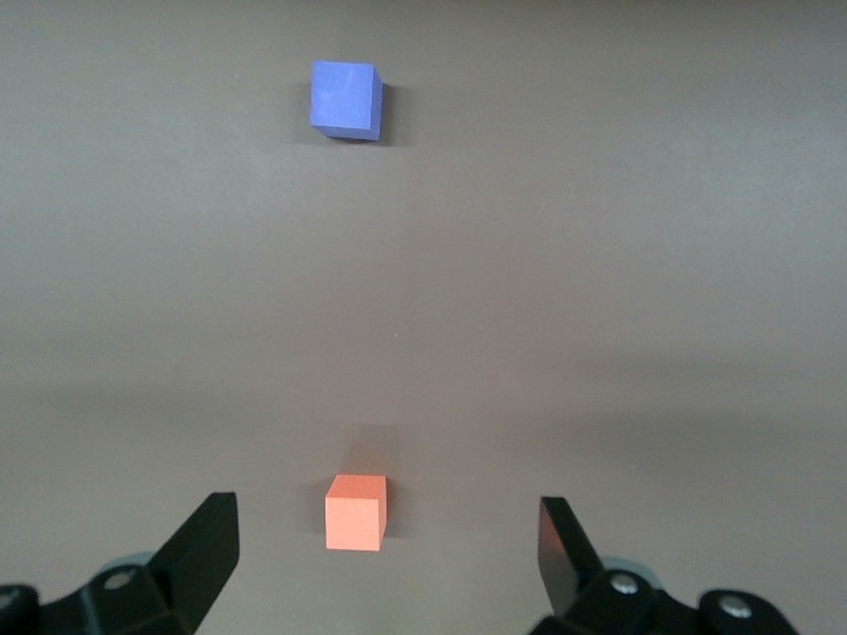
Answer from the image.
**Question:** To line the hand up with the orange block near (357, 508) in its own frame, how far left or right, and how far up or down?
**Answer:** It's 6.2 centimetres left and 19.6 centimetres down in the gripper's frame.

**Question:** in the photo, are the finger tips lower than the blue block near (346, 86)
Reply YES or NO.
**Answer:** YES.

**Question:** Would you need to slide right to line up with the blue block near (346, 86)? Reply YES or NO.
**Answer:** NO.

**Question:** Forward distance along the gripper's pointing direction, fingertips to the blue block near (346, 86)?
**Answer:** Roughly 35.6 centimetres ahead of the tips.

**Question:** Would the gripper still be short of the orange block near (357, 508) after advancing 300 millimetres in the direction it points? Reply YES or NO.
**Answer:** YES.

